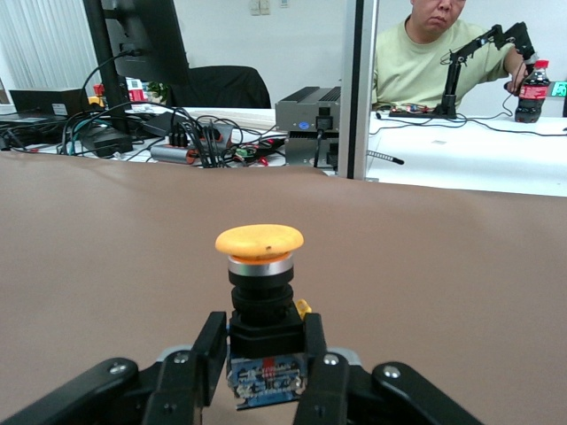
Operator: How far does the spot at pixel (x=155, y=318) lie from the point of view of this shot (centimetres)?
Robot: 28.6 centimetres
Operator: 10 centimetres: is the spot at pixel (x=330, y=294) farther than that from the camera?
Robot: yes
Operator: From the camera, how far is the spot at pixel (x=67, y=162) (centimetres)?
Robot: 70.4 centimetres
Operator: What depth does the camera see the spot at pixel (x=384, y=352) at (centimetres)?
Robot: 24.6 centimetres
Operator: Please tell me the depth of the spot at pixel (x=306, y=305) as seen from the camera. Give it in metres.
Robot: 0.162 metres
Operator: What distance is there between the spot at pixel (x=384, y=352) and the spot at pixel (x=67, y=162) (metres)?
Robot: 0.726 metres
